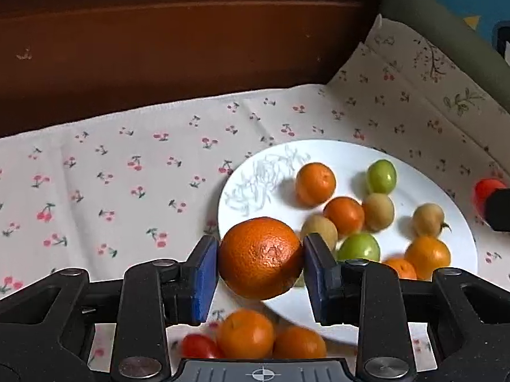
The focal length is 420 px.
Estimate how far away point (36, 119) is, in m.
0.38
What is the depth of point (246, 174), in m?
0.34
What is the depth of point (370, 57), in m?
0.47
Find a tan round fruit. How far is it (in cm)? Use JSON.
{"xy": [377, 205], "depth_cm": 31.3}
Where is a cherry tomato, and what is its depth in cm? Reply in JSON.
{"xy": [195, 345], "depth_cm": 21.2}
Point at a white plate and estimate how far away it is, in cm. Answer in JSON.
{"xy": [262, 185], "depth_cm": 33.6}
